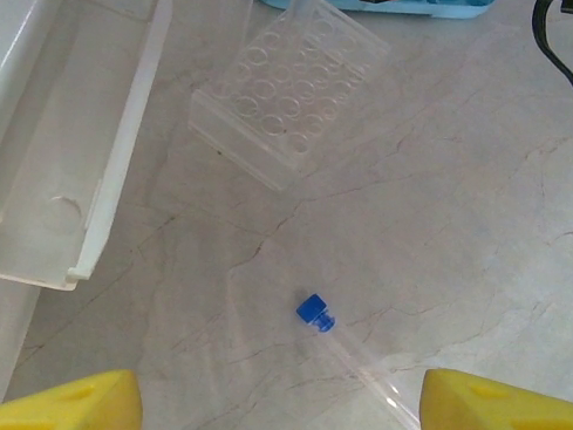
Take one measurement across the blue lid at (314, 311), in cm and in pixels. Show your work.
Physical size ≈ 2.1 cm
Opposite edges: (304, 301), (330, 327)
Apparent size = √((330 - 304)² + (327 - 301)²) = 37 px
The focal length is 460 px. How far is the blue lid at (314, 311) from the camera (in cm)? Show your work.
Depth = focal length · physical size / apparent size = 460 · 2.1 / 37 = 26.1 cm
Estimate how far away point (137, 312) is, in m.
0.246
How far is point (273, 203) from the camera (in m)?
0.292
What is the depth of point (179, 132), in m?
0.295
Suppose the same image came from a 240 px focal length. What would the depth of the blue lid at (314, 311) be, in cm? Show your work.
Depth = focal length · physical size / apparent size = 240 · 2.1 / 37 = 13.6 cm
